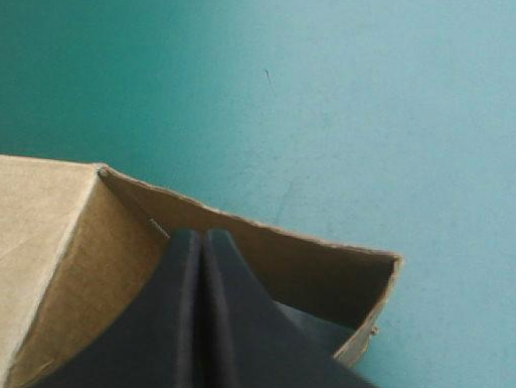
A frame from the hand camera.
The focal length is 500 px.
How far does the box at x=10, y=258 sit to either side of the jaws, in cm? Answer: left: 6.2
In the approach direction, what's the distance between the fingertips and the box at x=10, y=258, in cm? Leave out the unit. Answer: 3.7
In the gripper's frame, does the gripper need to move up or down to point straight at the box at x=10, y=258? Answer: down
